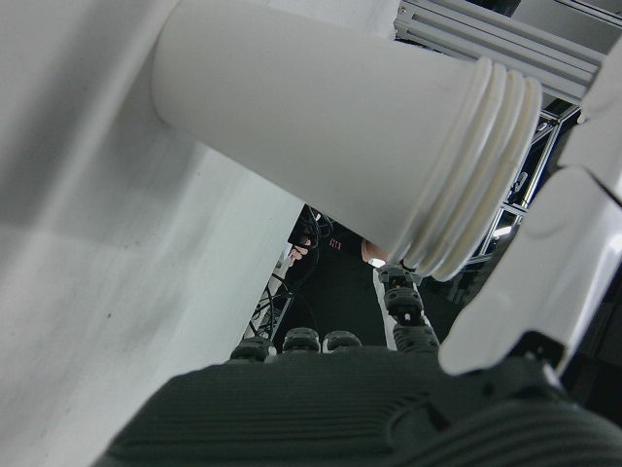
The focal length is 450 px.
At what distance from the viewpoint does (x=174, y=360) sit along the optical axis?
1.058ft

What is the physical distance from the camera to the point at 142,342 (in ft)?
0.828

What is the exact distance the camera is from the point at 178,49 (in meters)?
0.148

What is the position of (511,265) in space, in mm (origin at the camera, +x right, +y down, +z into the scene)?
(35, 5, 80)

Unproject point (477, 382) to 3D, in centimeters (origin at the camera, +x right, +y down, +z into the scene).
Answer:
(2.9, 2.5, 7.8)

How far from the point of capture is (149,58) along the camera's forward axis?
15.1cm

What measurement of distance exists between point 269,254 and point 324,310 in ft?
1.079

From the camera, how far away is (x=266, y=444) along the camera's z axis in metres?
0.072

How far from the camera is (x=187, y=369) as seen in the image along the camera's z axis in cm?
36.7

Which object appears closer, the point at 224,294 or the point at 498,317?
the point at 498,317

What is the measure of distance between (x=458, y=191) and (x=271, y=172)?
0.208 ft

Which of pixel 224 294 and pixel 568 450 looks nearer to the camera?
pixel 568 450

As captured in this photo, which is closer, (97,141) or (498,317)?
(498,317)

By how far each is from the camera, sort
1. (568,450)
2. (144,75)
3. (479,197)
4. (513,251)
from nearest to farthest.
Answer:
(568,450) < (513,251) < (479,197) < (144,75)

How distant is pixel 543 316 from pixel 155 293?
206mm

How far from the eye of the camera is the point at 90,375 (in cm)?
20.9

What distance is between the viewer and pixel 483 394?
0.249 feet

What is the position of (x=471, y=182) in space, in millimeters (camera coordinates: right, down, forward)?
(44, -15, 125)

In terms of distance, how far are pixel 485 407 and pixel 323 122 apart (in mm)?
91

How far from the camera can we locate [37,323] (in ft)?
0.507

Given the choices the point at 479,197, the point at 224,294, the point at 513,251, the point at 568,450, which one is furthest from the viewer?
the point at 224,294

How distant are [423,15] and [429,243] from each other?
0.515m

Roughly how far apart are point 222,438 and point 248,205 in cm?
26.5
